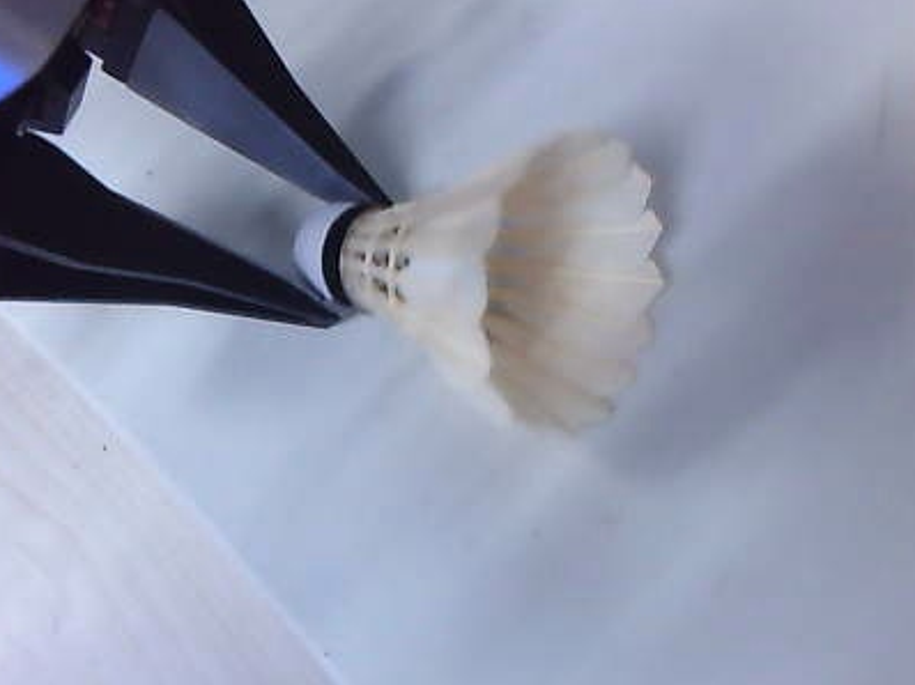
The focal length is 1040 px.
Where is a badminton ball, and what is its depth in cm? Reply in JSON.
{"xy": [516, 274], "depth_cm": 22.8}
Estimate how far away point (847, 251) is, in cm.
23.5
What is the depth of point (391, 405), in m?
0.252
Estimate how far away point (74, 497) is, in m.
0.340
